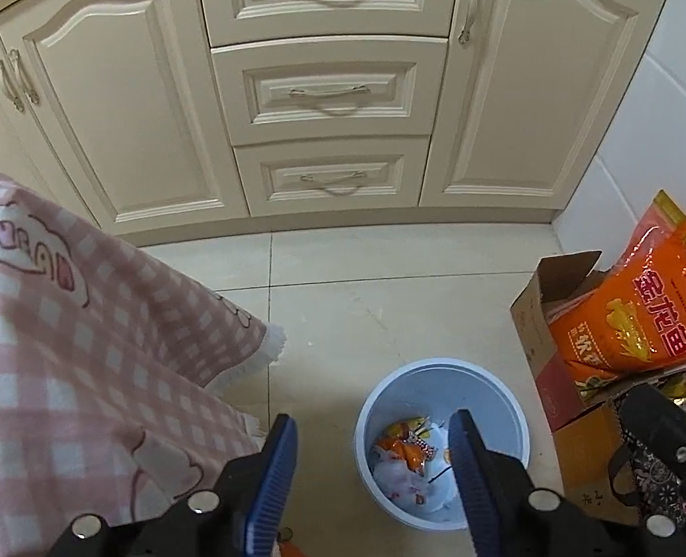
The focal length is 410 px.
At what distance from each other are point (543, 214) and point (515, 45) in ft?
1.79

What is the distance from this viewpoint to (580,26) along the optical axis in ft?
1.78

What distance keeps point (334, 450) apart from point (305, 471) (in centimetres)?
7.1

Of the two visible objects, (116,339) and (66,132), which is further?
(66,132)

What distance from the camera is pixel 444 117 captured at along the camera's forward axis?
2.461 ft

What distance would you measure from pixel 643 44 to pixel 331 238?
0.86m

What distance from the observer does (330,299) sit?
935 mm

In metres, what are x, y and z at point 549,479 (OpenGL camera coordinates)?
(0.426, -0.409, -0.692)

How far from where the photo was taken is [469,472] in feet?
0.29

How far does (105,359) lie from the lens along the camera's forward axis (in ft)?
0.57

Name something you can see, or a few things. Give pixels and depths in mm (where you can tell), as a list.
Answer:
- light blue bin (513, 418): 527 mm
- orange wrapper (400, 449): 704 mm
- cardboard box (559, 308): 798 mm
- pink checked cloth (2, 355)
- crumpled clear plastic bag (407, 484)

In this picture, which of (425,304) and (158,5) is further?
(425,304)

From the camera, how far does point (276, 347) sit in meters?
0.43

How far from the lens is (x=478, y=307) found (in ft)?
3.01

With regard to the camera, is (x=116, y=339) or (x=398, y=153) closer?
(x=116, y=339)

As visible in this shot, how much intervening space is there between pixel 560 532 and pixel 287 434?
7.5 cm

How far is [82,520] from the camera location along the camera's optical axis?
2.48 inches

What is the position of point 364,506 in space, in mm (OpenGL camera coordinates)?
(35, -428, -685)
